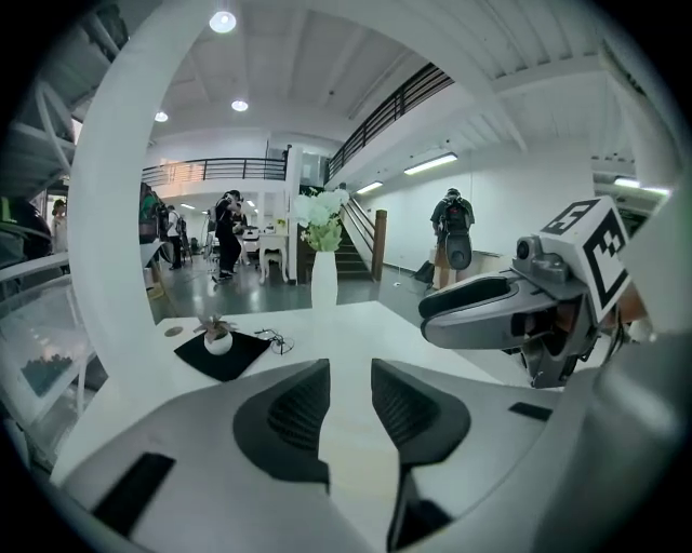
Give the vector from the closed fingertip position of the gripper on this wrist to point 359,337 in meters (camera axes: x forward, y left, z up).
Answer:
(0.303, -0.021, -0.100)

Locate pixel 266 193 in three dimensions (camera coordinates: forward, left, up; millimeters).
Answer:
(4808, 2747, 2871)

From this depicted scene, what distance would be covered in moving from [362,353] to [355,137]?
4875 millimetres

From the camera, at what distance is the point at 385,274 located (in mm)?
3444

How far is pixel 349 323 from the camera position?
1.587 feet

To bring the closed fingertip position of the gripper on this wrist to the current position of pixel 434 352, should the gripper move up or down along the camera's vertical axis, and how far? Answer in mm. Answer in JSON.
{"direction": "down", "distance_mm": 128}

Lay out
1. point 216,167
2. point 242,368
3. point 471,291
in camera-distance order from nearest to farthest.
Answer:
point 471,291 → point 242,368 → point 216,167

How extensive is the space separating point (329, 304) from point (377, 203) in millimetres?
4635

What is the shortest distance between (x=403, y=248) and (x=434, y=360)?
374.9cm

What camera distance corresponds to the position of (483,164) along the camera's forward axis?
1945mm

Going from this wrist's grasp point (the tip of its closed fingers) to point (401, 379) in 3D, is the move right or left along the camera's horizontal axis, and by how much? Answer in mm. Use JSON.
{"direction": "right", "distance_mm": 21}

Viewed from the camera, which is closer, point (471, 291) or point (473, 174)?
point (471, 291)

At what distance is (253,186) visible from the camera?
4.582 meters

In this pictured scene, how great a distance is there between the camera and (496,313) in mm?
88

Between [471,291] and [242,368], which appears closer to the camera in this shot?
[471,291]

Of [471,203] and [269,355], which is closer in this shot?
[269,355]

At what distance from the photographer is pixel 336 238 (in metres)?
0.395

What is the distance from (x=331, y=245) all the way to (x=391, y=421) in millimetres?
371

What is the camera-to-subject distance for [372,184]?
403.2cm

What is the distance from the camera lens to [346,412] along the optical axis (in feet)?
0.688

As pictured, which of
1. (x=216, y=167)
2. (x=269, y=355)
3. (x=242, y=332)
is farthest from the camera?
(x=216, y=167)

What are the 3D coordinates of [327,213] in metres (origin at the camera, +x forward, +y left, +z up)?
(0.341, 0.046, 0.144)

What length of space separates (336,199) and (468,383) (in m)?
0.386

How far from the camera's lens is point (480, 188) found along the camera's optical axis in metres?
2.094

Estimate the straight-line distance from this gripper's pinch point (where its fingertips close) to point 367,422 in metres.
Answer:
0.177

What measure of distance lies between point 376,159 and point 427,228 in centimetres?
175.9

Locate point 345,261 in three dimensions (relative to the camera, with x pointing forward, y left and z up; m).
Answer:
(3.104, 0.054, 0.326)
